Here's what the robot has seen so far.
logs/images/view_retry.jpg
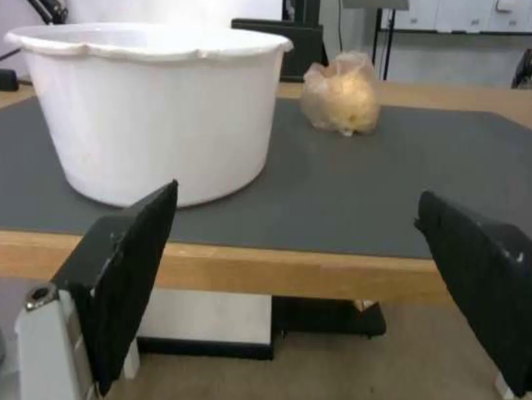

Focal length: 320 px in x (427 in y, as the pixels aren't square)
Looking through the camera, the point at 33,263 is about 242 mm away.
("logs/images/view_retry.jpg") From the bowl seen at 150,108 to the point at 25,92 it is 463 mm.
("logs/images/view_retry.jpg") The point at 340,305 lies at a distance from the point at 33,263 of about 1227 mm.
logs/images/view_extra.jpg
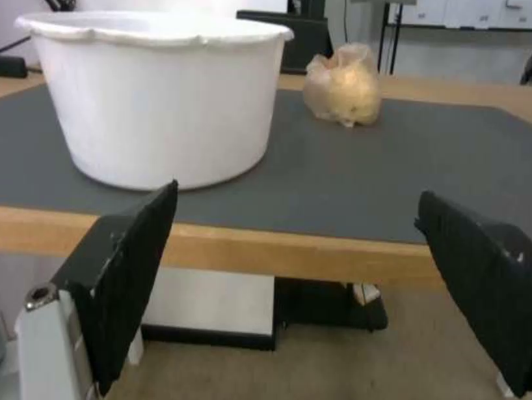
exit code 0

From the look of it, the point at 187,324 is 1199 mm from the camera.
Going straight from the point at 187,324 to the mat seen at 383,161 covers 1024 mm.
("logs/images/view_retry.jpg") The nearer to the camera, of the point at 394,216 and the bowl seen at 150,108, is the bowl seen at 150,108.
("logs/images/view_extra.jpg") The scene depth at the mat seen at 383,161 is 352 mm.
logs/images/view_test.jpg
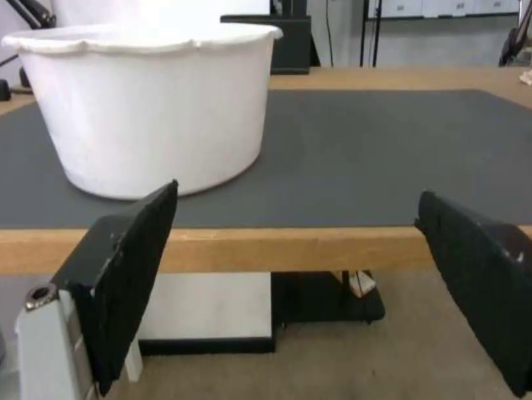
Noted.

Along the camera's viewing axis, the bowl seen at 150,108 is 232 mm out.
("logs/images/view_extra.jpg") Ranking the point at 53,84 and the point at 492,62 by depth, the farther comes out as the point at 492,62.
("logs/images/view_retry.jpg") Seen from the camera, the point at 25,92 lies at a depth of 537 mm.
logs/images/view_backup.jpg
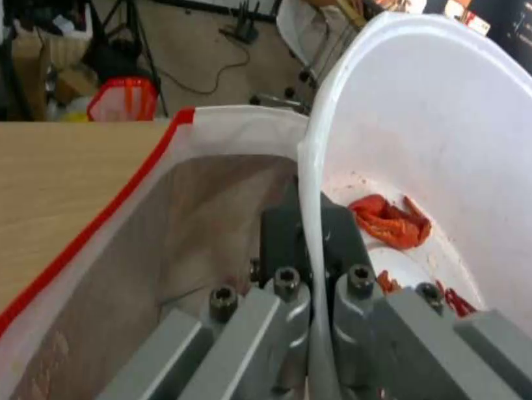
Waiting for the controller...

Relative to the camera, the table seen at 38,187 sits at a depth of 449 mm.
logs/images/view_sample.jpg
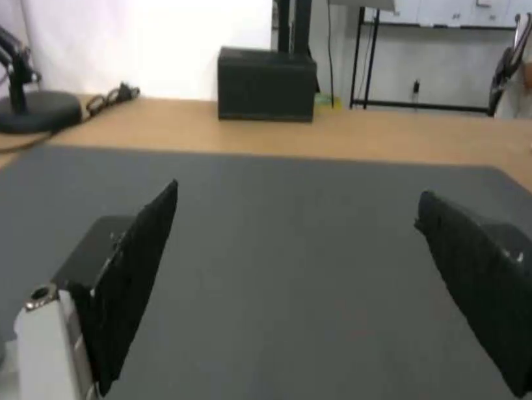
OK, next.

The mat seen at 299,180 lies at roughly 480 mm from the camera.
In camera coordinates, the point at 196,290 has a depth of 305 mm.
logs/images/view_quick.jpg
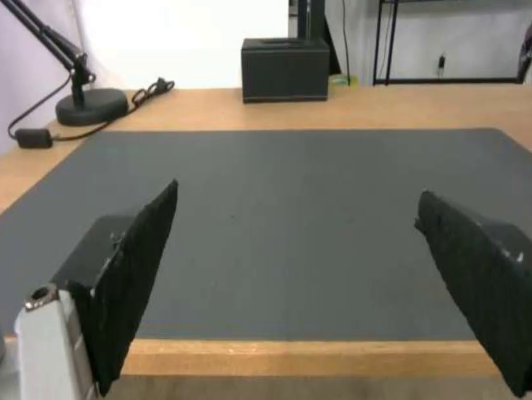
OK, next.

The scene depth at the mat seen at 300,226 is 401 mm.
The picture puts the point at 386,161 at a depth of 517 mm.
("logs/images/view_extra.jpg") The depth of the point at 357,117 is 427 mm.
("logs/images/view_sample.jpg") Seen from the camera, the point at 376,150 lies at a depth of 589 mm.
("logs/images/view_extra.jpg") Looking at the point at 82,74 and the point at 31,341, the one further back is the point at 82,74.
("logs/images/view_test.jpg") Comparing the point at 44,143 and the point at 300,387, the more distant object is the point at 300,387.
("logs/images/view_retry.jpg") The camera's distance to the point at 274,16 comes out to 797 mm.
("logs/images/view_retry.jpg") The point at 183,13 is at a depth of 802 mm.
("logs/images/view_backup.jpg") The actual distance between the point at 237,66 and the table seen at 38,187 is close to 2208 mm.
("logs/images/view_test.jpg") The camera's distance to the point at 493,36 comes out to 2977 mm.
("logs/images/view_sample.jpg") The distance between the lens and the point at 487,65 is 3041 mm.
